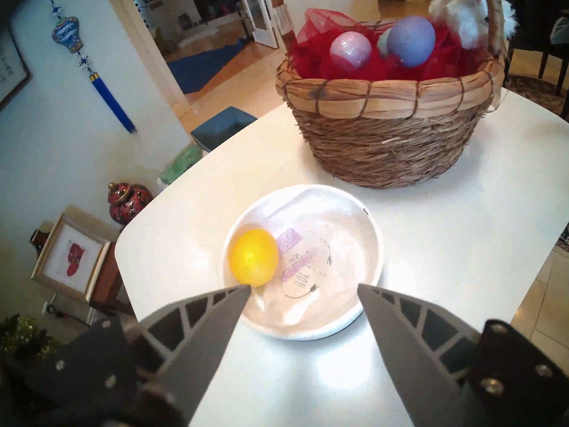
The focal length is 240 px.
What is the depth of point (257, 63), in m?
2.837
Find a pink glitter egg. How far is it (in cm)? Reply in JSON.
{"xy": [351, 49], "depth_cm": 21.3}
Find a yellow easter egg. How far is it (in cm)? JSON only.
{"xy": [253, 257], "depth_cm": 20.4}
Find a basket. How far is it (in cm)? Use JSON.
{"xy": [389, 134], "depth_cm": 20.4}
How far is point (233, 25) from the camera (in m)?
3.787
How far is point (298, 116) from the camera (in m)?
0.255
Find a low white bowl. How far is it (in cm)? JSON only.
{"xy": [326, 233], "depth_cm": 24.2}
